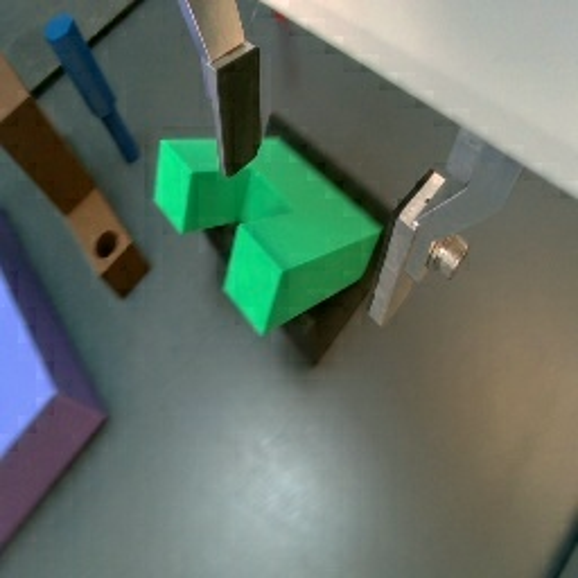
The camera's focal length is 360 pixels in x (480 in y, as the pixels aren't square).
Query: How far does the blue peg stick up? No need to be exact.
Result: 99 millimetres
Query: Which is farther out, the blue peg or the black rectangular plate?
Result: The blue peg
